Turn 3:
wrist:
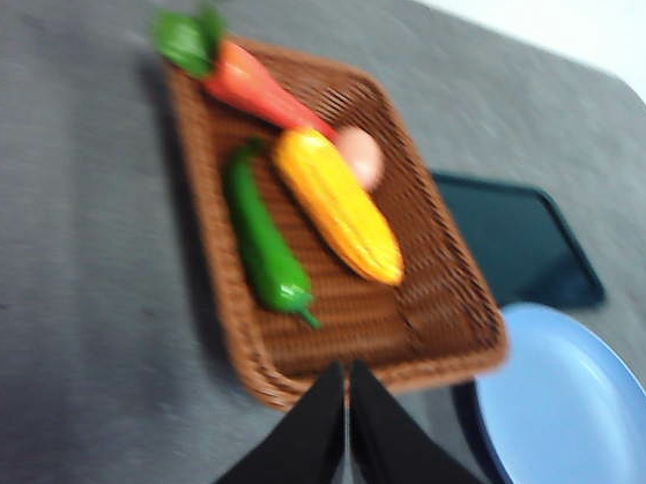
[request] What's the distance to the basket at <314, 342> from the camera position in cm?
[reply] 34.8 centimeters.
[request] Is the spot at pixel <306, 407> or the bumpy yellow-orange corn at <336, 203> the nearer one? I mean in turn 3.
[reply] The spot at pixel <306, 407>.
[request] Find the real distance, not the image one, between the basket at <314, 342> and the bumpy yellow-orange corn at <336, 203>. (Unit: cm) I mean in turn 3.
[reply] 9.7 centimeters.
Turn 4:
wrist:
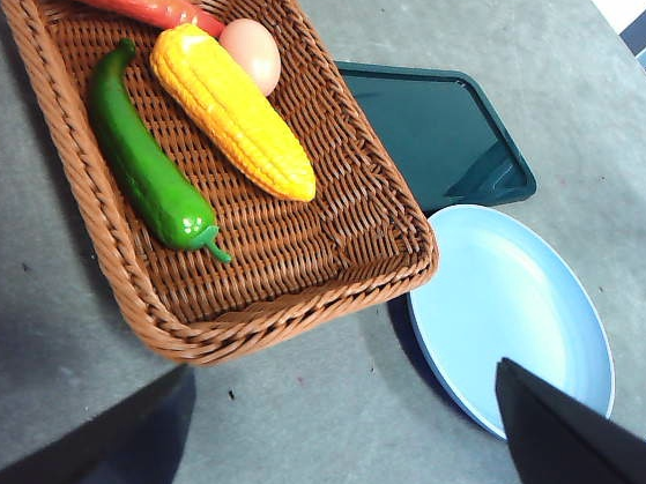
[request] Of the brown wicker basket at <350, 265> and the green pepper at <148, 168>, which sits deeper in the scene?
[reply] The brown wicker basket.
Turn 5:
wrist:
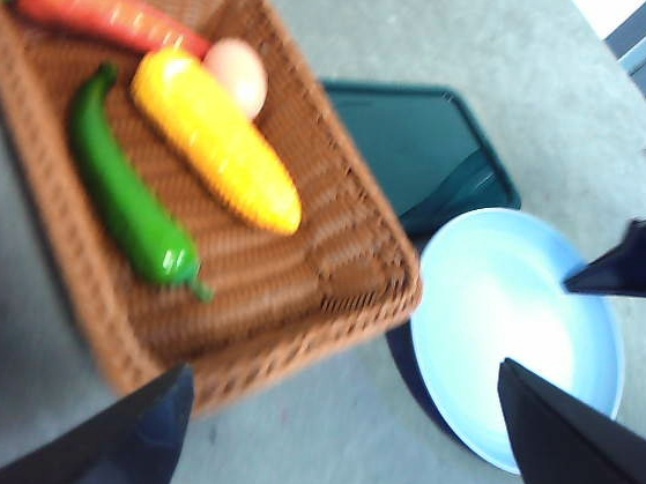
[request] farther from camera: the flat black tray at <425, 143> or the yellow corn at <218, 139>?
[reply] The flat black tray.
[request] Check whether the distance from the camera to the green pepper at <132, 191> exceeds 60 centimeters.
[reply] No.
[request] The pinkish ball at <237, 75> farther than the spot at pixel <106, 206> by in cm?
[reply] 7.6 centimeters.
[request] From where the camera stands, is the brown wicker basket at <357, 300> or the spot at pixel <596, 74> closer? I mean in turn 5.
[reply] The brown wicker basket at <357, 300>.
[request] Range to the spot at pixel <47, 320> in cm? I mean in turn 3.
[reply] 29.4 centimeters.
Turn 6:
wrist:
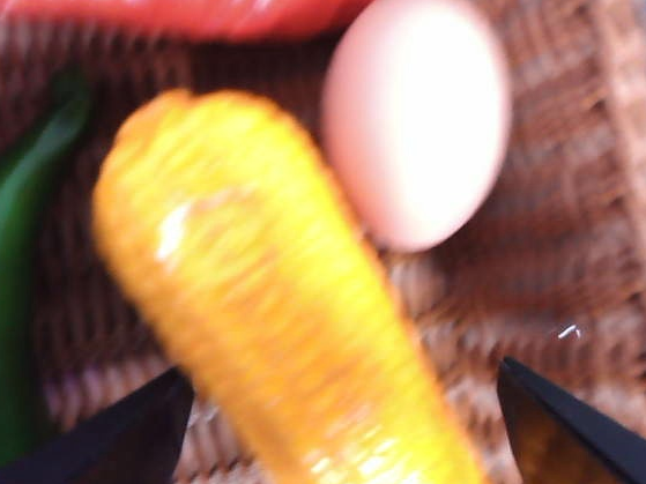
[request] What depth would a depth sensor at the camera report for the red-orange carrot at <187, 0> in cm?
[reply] 11.8 centimeters.
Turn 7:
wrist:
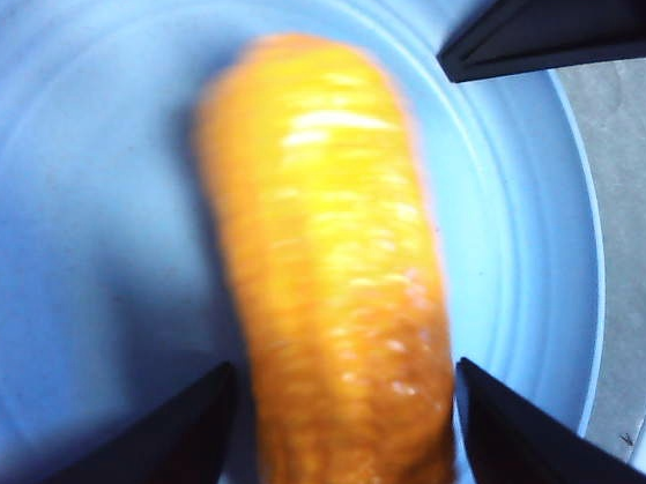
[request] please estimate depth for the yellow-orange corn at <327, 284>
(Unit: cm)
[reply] 10.9 centimeters.
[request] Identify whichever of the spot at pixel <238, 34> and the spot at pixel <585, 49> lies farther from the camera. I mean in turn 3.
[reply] The spot at pixel <585, 49>.
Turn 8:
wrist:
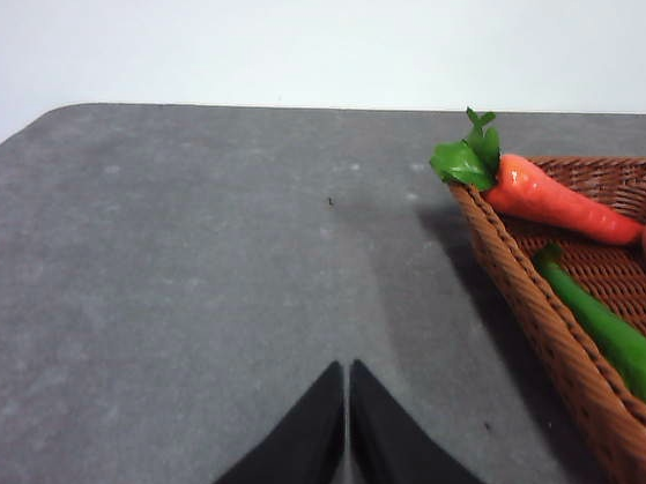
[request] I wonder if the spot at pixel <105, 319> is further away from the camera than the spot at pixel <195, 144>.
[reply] No.
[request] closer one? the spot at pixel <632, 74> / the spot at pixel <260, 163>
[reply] The spot at pixel <260, 163>.
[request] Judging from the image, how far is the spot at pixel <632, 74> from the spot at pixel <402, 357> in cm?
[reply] 62.0 centimeters.
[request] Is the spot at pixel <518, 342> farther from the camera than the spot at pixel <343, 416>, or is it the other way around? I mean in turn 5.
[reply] The spot at pixel <518, 342>.
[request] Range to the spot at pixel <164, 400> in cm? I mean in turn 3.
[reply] 29.5 centimeters.
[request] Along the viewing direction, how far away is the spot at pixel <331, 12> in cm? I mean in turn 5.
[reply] 55.6 centimeters.
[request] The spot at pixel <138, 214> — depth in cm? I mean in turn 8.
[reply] 45.4 centimeters.
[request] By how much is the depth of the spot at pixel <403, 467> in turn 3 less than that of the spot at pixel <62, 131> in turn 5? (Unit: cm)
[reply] 24.7 centimeters.
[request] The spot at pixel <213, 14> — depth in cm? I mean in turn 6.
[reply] 12.3 centimeters.
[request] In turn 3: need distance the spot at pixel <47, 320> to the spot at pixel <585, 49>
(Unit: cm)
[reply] 100.5 centimeters.
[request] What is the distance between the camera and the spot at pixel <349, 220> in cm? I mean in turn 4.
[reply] 36.5 centimeters.
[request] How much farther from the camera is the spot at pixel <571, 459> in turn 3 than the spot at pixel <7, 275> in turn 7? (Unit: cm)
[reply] 27.0 centimeters.
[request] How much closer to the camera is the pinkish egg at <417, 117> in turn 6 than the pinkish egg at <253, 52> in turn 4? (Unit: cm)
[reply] 25.0 centimeters.
